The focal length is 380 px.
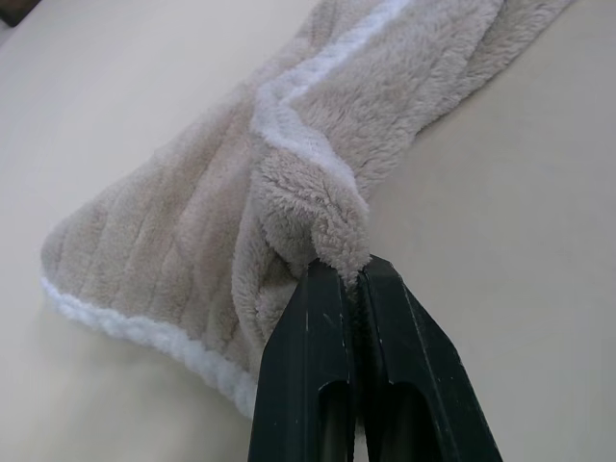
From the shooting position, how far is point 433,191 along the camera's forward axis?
11.0cm

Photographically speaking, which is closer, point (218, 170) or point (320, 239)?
point (320, 239)

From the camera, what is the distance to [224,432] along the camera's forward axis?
102mm

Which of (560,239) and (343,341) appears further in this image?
(560,239)

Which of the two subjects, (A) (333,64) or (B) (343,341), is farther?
(A) (333,64)

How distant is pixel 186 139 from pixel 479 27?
108 millimetres

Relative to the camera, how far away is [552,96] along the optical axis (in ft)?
0.36

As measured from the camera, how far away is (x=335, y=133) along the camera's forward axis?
10.6 cm

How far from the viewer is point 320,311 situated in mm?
68

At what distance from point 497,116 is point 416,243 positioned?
0.154 feet

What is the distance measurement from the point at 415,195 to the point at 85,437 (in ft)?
0.44

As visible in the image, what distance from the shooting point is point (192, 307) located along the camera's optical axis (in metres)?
0.12

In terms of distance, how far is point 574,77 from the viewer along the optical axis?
0.11 meters

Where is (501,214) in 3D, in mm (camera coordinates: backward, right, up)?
(-104, 53, 5)

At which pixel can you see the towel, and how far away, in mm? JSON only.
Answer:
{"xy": [318, 221], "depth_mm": 81}

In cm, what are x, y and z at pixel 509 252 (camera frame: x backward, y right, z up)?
(-10.0, 5.3, -0.5)

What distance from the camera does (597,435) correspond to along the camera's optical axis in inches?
3.15

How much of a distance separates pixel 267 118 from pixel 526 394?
0.308 ft
